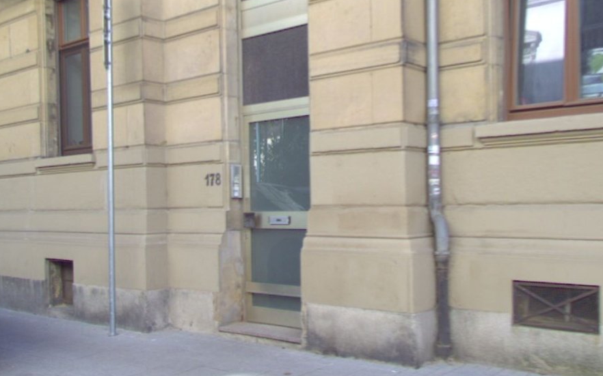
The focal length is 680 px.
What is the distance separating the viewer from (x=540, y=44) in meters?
5.69

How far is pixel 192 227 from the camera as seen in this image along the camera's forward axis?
7.10 meters

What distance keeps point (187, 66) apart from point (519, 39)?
334cm

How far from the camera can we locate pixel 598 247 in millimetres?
5015

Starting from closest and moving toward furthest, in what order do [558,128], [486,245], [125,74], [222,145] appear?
[558,128], [486,245], [222,145], [125,74]

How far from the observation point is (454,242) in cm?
564

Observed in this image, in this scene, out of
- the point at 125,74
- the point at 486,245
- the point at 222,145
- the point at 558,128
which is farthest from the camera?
the point at 125,74

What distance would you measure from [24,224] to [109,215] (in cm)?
179

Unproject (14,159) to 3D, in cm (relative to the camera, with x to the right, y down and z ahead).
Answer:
(-383, -37, 890)

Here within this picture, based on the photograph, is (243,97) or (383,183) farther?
(243,97)

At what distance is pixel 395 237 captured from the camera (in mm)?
5592

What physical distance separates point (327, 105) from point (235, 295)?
7.11ft

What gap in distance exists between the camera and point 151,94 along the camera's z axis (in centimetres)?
727

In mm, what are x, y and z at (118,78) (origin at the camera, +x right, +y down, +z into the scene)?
(-2013, -1167, 7428)

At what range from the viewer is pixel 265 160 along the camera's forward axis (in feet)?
22.6

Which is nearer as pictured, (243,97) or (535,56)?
(535,56)

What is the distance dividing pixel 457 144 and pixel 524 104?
2.23ft

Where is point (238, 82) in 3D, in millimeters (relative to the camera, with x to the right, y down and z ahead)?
(-647, -1052, 7007)

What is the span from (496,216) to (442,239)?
46 centimetres

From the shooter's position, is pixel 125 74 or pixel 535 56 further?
pixel 125 74

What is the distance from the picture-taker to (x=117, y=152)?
735 centimetres

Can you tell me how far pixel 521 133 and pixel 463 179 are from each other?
61cm

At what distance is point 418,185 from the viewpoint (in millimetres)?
5686
